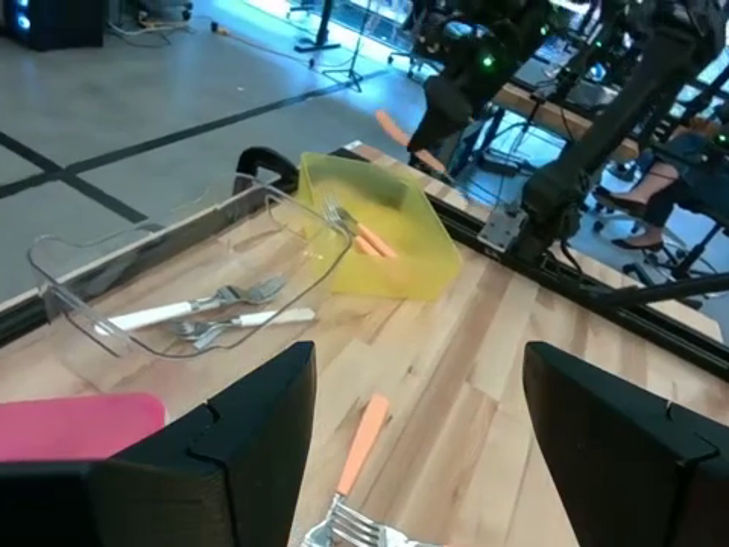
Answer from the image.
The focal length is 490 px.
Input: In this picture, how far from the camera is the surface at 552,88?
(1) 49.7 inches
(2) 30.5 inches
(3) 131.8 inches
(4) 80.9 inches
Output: 4
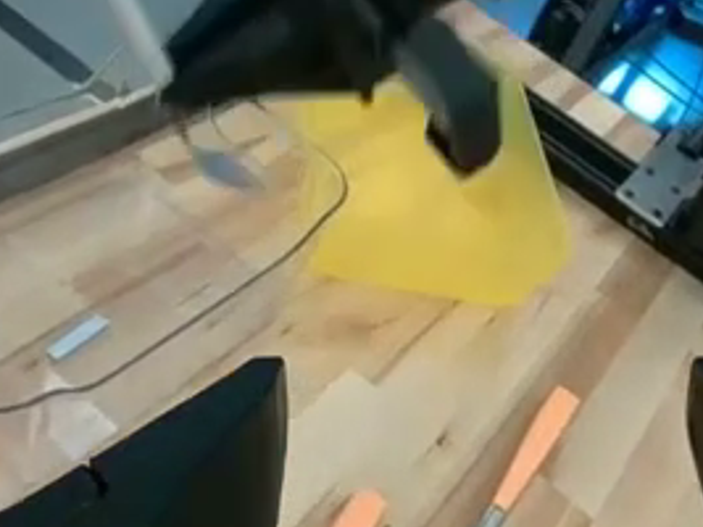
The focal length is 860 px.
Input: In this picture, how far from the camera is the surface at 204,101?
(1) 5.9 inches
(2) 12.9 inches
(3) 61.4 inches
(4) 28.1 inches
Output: 2
